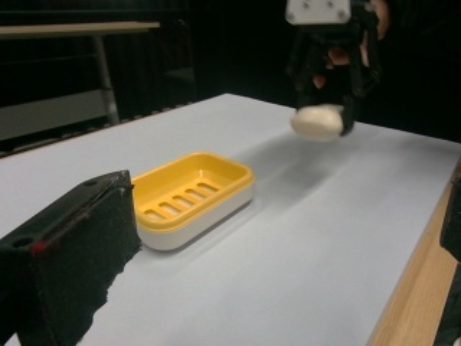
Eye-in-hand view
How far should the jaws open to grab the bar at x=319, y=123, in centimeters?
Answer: About 3.4 cm.
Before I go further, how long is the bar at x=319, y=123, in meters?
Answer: Maybe 0.049 m.
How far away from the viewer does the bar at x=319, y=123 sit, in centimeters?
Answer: 29.8 cm, roughly.
